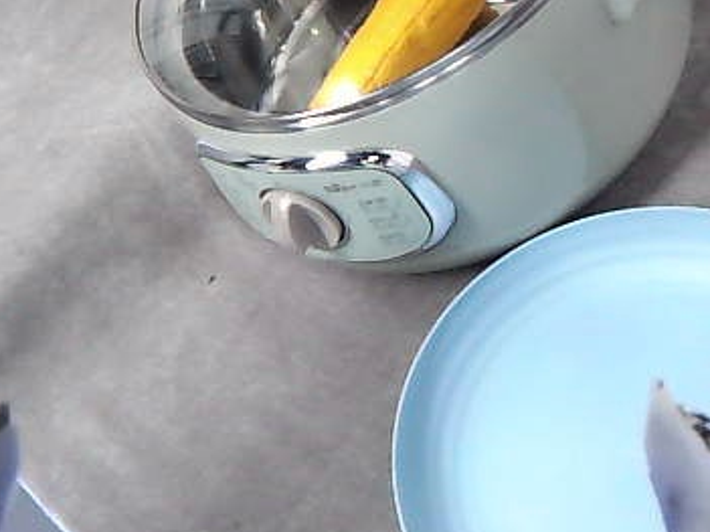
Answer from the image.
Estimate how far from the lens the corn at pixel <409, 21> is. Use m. 0.432 m.
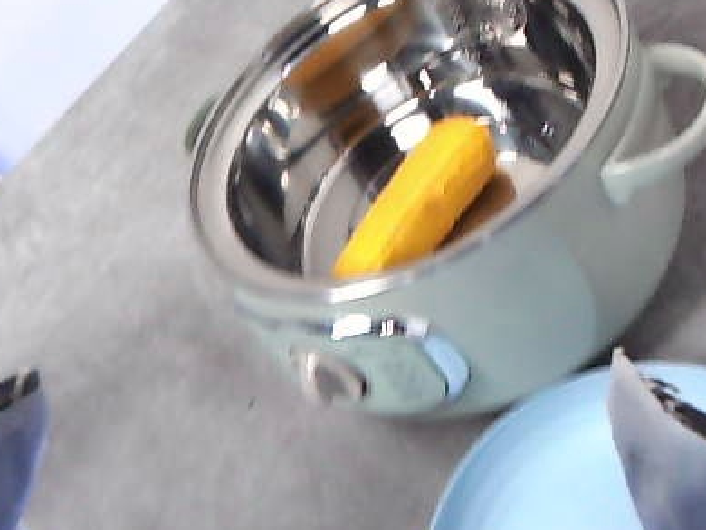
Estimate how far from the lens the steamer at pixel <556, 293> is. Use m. 0.365 m.
